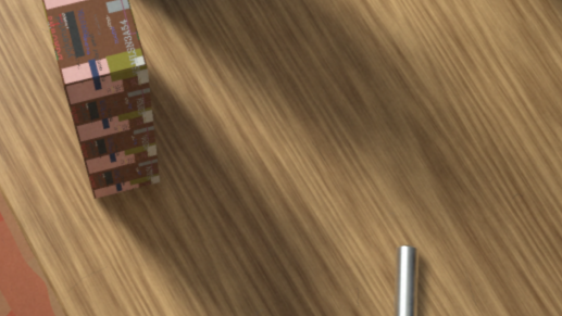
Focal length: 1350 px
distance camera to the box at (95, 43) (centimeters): 61.0
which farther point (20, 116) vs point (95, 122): point (20, 116)
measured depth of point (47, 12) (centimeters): 61.4
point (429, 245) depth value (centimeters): 77.5
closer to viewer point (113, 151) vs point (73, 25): point (73, 25)
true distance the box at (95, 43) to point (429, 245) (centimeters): 25.7
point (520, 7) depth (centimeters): 82.5
